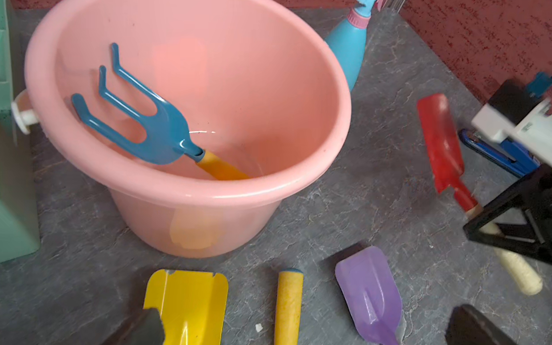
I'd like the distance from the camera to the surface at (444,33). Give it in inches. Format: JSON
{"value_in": 27.5}
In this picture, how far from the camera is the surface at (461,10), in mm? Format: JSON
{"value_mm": 650}
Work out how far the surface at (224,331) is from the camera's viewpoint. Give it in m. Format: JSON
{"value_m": 0.304}
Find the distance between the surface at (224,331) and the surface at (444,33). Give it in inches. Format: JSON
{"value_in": 30.5}
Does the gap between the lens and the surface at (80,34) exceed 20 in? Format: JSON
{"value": false}
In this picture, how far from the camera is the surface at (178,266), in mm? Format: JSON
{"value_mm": 324}
